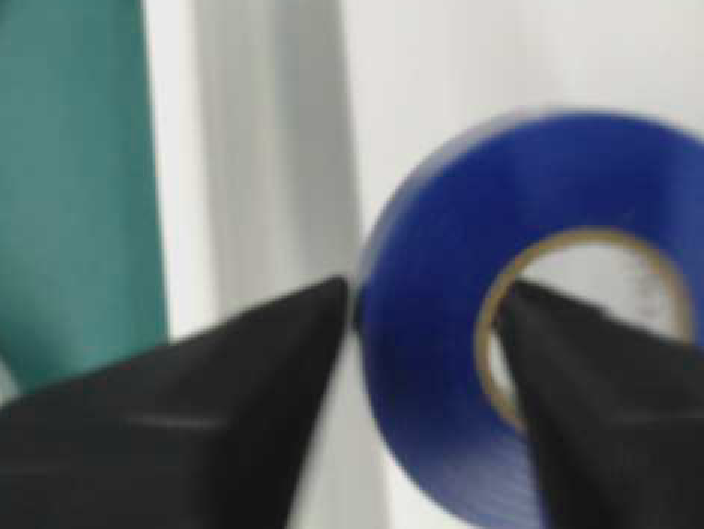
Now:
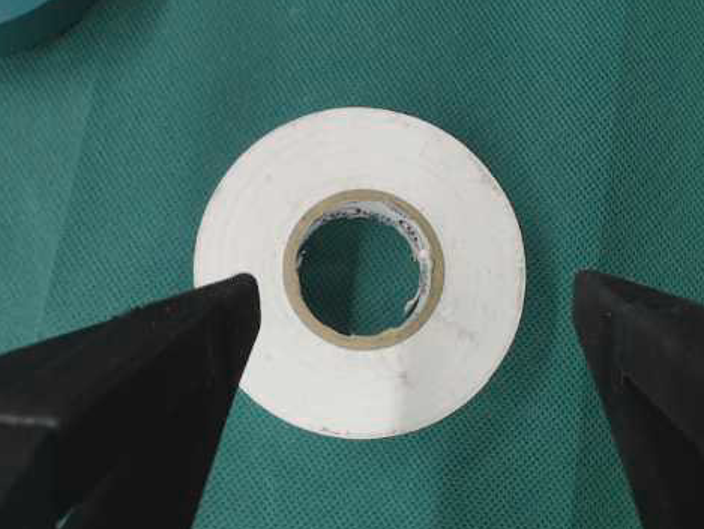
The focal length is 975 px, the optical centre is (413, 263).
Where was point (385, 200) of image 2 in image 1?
out of view
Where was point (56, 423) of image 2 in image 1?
on the gripper
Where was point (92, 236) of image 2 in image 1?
out of view
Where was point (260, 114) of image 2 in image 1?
out of view
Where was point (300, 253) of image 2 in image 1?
out of view
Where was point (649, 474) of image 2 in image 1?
on the gripper
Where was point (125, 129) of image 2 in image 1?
out of view
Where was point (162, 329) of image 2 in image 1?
on the gripper
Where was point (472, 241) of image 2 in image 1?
out of view
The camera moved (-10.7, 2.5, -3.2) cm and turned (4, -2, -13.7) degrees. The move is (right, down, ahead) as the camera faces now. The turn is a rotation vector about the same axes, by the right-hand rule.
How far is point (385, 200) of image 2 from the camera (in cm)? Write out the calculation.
Same point in image 1: out of view, so can't triangulate
Depth: about 22.2 cm
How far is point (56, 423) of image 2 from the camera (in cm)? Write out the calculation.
Same point in image 1: it moves with the camera, so can't triangulate
Depth: about 8.8 cm
